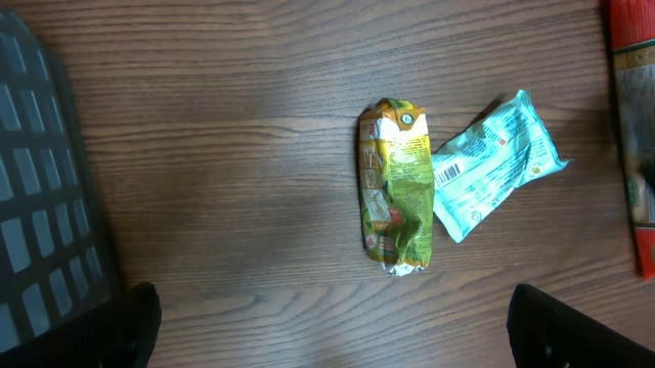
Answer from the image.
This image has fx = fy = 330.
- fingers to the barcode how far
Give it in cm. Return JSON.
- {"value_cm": 23.0}
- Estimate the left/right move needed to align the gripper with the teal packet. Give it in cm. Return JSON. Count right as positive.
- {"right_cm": 15.5}
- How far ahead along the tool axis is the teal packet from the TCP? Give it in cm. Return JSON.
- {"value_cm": 20.7}
